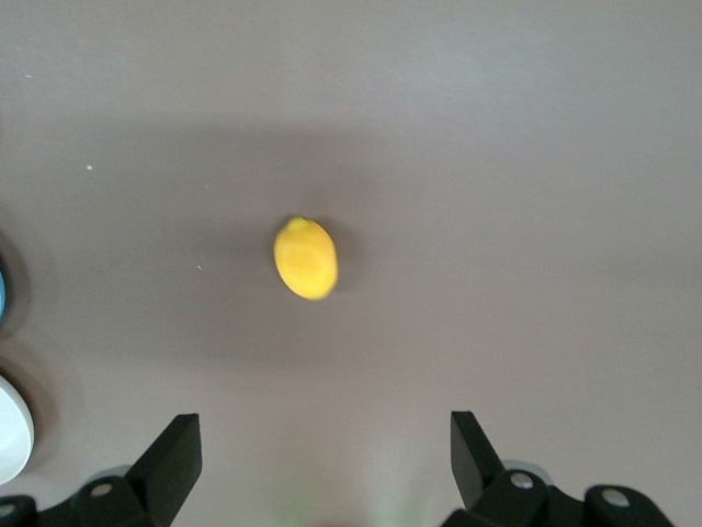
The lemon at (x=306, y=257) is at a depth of 43.7 cm.
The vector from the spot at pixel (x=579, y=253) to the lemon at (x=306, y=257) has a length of 30.0 cm.
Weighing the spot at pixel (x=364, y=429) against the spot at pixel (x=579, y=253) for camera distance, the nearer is the spot at pixel (x=579, y=253).
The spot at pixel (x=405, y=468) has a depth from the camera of 58.8 cm.
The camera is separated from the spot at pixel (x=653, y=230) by 45.4 cm.
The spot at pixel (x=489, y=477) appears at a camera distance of 11.2 cm.
